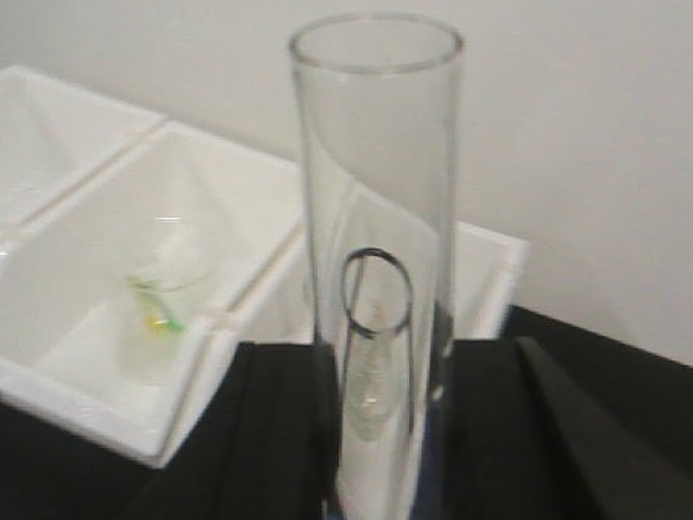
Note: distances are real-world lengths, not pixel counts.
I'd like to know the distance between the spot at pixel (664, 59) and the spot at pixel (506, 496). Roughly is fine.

About 19 inches

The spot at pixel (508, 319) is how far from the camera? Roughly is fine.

About 26 inches

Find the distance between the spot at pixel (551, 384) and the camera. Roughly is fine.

About 4 inches

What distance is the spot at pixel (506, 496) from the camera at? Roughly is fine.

About 3 inches

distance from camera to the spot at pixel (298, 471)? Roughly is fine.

About 3 inches

